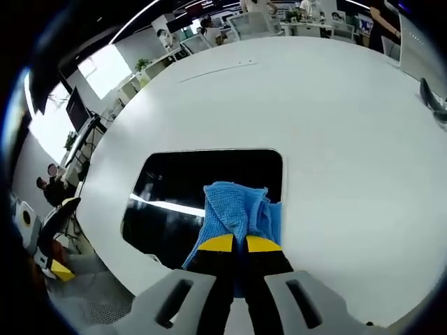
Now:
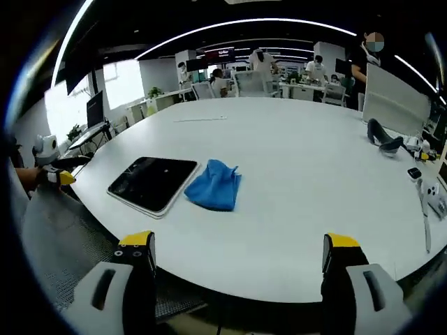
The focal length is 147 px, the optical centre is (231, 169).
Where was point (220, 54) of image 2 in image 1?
[203, 5]
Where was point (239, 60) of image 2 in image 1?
[225, 9]
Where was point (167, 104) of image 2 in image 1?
[158, 70]
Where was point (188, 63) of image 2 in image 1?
[169, 24]
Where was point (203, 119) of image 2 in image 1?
[223, 68]
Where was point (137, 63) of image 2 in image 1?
[113, 47]
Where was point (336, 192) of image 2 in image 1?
out of view
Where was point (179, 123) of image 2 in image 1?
[189, 82]
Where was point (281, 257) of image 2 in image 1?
out of view
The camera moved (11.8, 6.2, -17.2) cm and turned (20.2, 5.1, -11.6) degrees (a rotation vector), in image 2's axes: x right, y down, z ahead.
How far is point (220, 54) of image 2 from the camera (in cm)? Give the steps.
Match in image 1: (203, 5)
Lens distortion: too large to triangulate
Estimated depth ≈ 224.1 cm
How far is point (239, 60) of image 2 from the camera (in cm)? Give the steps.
Match in image 1: (225, 9)
Lens distortion: too large to triangulate
Estimated depth ≈ 549.0 cm
